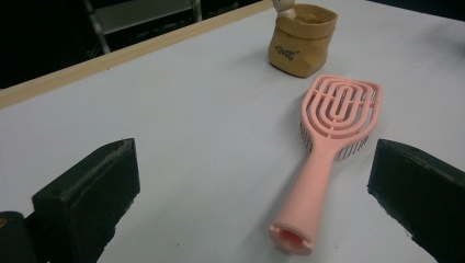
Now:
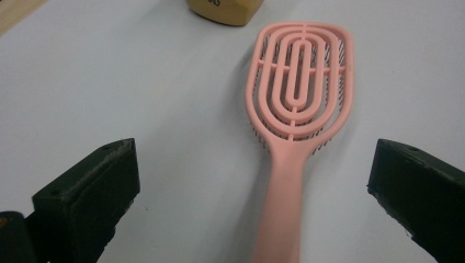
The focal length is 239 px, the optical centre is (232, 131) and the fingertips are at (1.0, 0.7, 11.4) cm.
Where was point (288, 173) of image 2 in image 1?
[323, 155]
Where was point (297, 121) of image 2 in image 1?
[335, 127]
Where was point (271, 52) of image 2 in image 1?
[323, 87]
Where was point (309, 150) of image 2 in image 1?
[341, 145]
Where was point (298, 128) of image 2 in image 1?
[335, 131]
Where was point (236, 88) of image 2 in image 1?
[292, 111]
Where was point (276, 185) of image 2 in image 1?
[313, 160]
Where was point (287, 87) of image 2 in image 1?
[332, 107]
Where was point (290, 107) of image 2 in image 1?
[331, 119]
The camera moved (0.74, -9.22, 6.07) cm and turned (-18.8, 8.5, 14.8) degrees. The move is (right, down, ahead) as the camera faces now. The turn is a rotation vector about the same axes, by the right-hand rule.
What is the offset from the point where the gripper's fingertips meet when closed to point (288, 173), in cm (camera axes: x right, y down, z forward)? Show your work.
In image 1: (323, 155)
Lens distortion: small
With the camera's turn undone = (323, 155) rotated by (18.8, -8.5, -14.8) degrees = (280, 57)
Disparity in y = 57 - 173 = -116 px
Pixels from centre = 57 - 131 = -74 px
Depth = (focal length * move down - pixels from centre * move ahead) / disparity = (239 * (-9.22) - (-74) * 6.07) / (-116) = (-2203.58 - (-449.18)) / (-116) = -1754.4 / (-116) = 15.1 cm
Right of the camera = (x - centre x) * depth / focal length = (288 - 232) * 15.1 / 239 = 3.5 cm
Down from the camera = (y - centre y) * depth / focal length = (173 - 131) * 15.1 / 239 = 2.7 cm
Offset = (right, down, depth) - fingertips = (3.5, 2.7, 15.1) - (1.0, 0.7, 11.4) = (2.5, 2.0, 3.7) cm
Is that point where the fingertips would close? no
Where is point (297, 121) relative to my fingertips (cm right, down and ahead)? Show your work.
In image 1: (335, 127)
Lens distortion: small
With the camera's turn undone = (335, 127) rotated by (18.8, -8.5, -14.8) degrees = (287, 25)
Disparity in y = 25 - 121 = -96 px
Pixels from centre = 25 - 131 = -106 px
Depth = (focal length * move down - pixels from centre * move ahead) / disparity = (239 * (-9.22) - (-106) * 6.07) / (-96) = (-2203.58 - (-643.42)) / (-96) = -1560.16 / (-96) = 16.3 cm
Right of the camera = (x - centre x) * depth / focal length = (297 - 232) * 16.3 / 239 = 4.4 cm
Down from the camera = (y - centre y) * depth / focal length = (121 - 131) * 16.3 / 239 = -0.7 cm
Offset = (right, down, depth) - fingertips = (4.4, -0.7, 16.3) - (1.0, 0.7, 11.4) = (3.4, -1.4, 4.9) cm
Is that point where the fingertips would close? no
